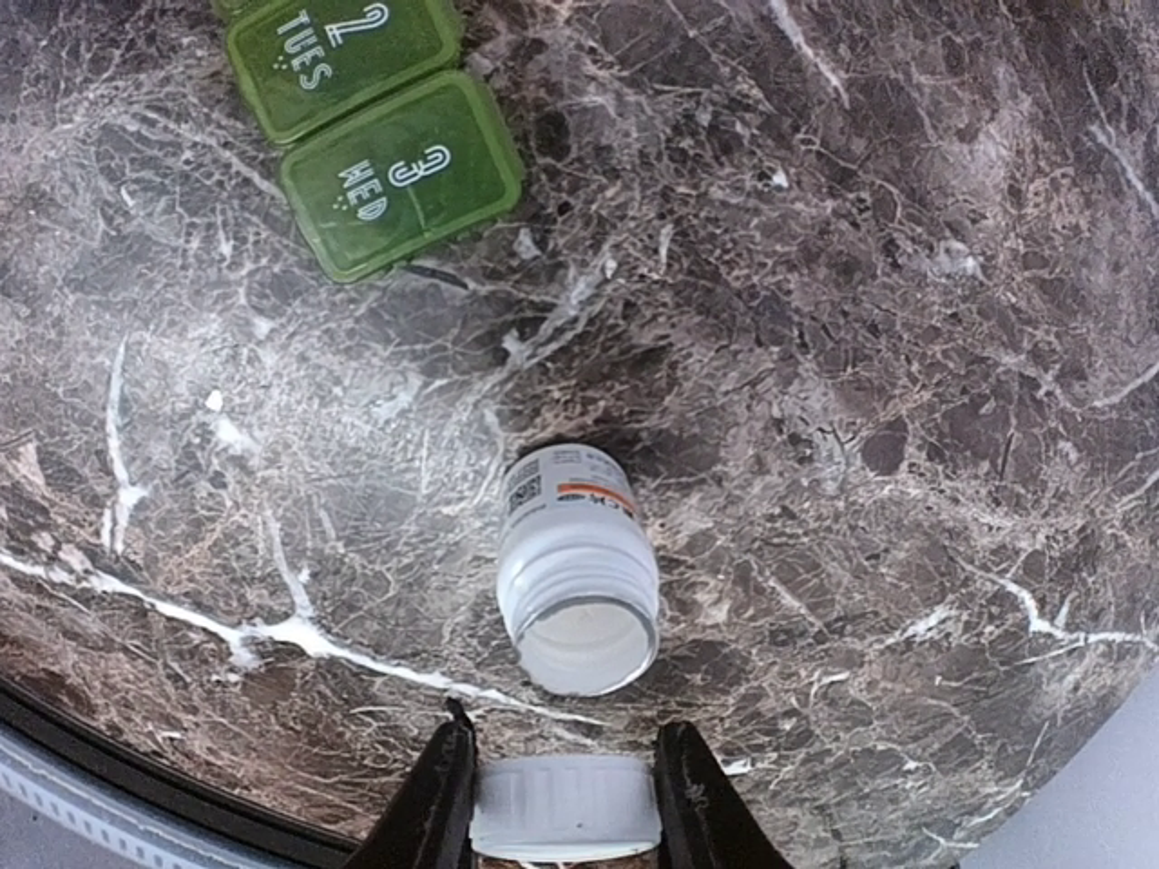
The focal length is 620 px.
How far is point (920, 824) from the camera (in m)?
0.25
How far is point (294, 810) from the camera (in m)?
0.21
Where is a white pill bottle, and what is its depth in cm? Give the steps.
Pixel: (576, 560)
Edges: (498, 570), (656, 570)
Size in the image = 656 − 498 = 158 px
True size ≈ 3.0 cm
Depth = focal length × true size ÷ size in the image = 620 × 3.0 ÷ 158 = 11.8 cm
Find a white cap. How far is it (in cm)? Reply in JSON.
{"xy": [556, 806], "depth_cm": 7.4}
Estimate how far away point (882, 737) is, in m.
0.21
